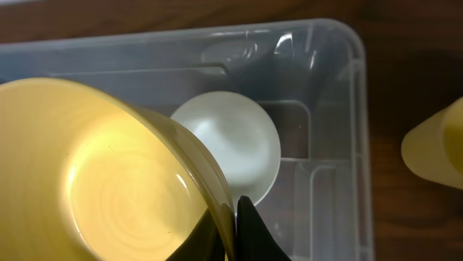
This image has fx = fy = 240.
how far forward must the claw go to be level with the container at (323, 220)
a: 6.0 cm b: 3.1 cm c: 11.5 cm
c

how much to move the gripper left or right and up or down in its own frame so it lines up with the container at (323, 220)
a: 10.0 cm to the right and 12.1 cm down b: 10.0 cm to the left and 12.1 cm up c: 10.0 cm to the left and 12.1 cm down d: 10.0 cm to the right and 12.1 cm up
a

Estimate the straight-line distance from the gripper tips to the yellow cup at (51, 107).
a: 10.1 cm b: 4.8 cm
a

